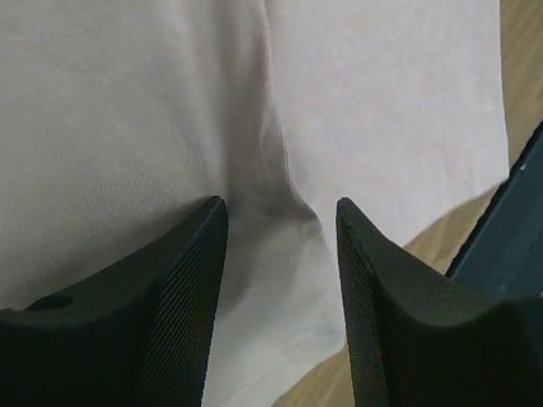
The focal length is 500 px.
[request] From the fingertips, how far forward (along the gripper axis) is the cloth at <145, 23>?
[reply] 0.024 m.
[request] Relative to my gripper, is the cloth at <145, 23> on the left or the right?
[reply] Left.
